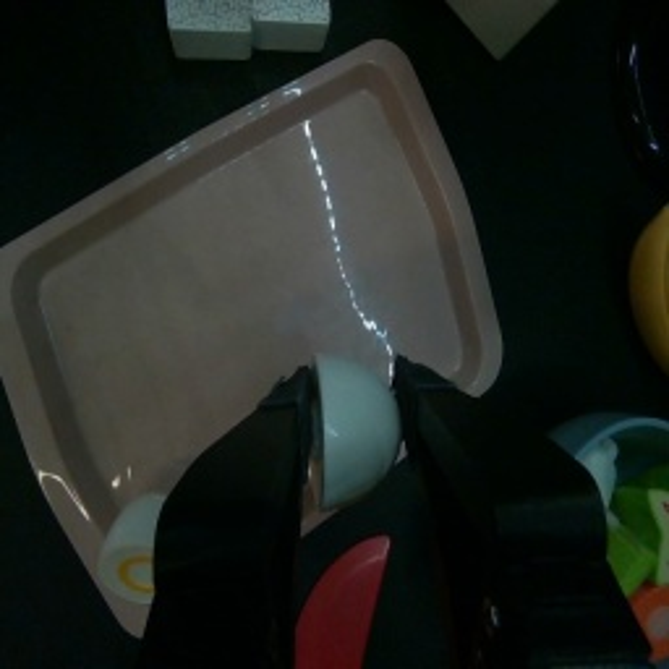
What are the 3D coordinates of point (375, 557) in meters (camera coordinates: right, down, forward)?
(0.021, 0.091, 0.221)

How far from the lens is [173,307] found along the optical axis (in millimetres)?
205

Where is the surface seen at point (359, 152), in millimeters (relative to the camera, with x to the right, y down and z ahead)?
(12, -74, 224)

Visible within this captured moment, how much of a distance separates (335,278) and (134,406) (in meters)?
0.112

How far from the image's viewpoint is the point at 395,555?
0.734ft

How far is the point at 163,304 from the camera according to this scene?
0.670 ft

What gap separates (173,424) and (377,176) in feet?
0.474

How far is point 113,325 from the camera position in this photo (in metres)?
0.200

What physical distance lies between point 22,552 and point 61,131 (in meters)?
0.154

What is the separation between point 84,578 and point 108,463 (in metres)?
0.044

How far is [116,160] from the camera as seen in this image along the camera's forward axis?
0.204 meters

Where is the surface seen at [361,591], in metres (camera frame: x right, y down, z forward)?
(0.014, 0.104, 0.219)

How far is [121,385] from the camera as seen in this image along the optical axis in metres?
0.200

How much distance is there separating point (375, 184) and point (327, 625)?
0.587 feet

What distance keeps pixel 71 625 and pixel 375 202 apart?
8.67 inches

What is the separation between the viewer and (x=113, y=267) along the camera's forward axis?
0.201 metres

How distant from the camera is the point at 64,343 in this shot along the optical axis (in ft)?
0.641

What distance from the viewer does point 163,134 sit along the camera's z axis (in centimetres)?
20.9
